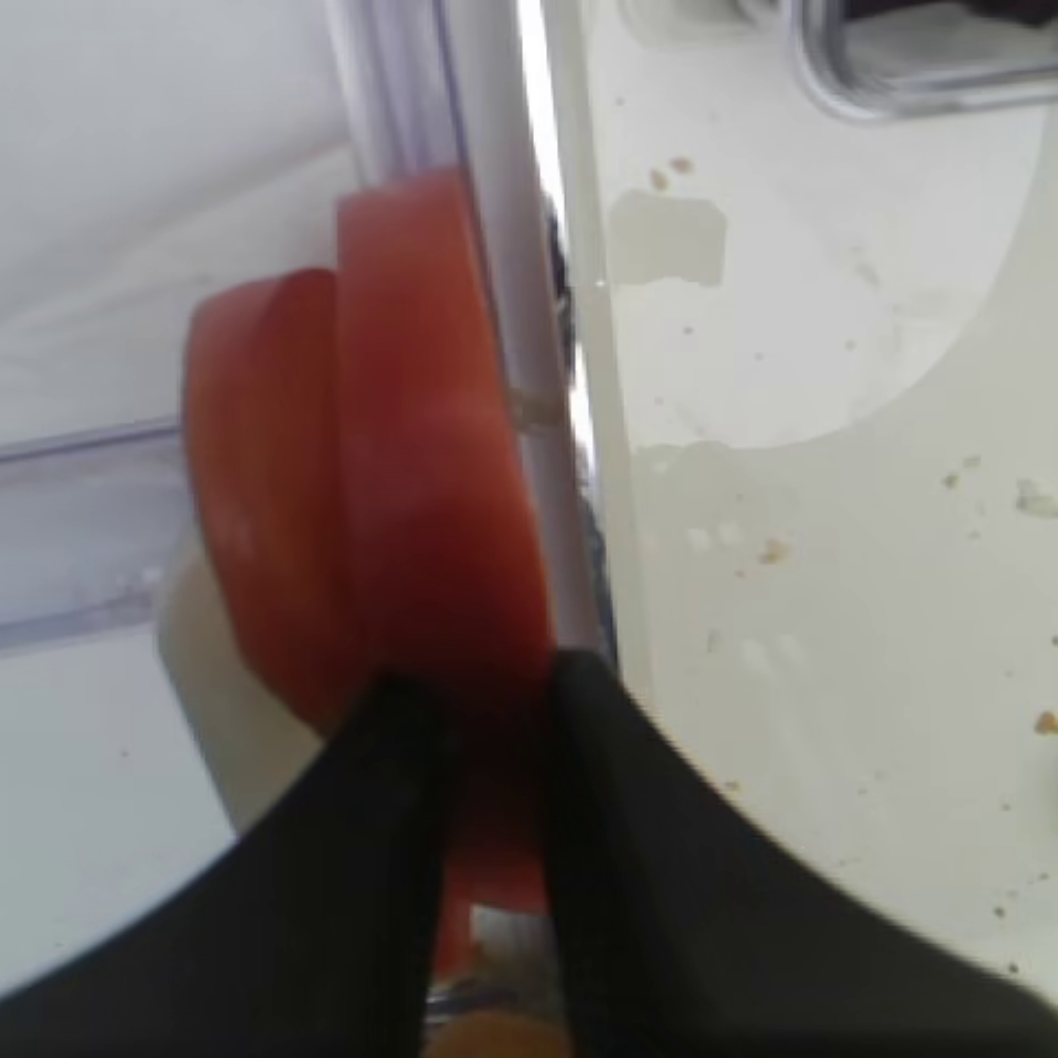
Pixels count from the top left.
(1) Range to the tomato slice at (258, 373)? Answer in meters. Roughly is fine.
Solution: ~0.11 m
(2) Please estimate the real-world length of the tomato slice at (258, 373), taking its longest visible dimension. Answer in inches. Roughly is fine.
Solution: ~2 in
